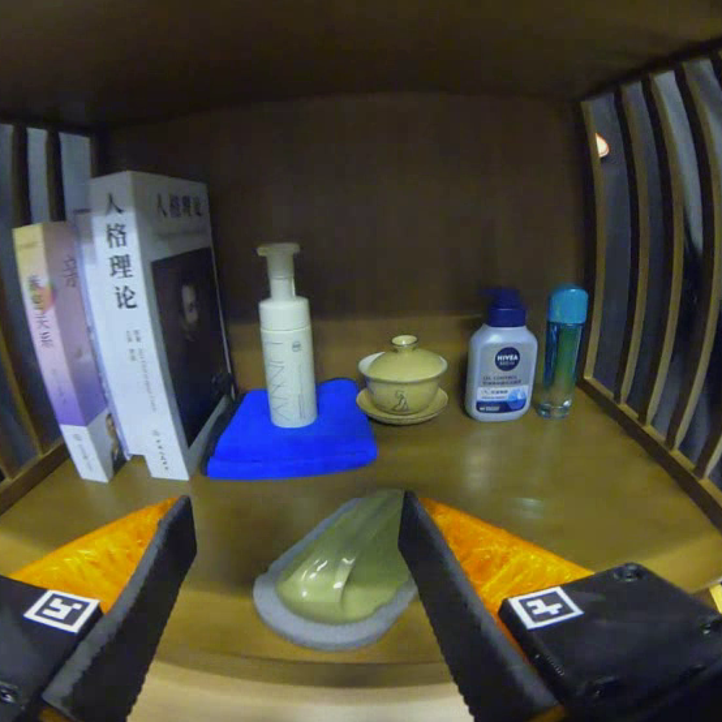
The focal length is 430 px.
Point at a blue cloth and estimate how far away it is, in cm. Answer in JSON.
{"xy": [261, 452], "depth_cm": 31.3}
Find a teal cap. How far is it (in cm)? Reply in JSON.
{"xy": [568, 303], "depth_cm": 31.0}
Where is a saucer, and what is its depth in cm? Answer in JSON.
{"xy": [365, 400], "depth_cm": 39.0}
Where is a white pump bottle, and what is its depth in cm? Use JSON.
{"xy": [284, 309], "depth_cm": 33.6}
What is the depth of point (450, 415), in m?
0.380
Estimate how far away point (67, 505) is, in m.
0.269
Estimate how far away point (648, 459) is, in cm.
24.8
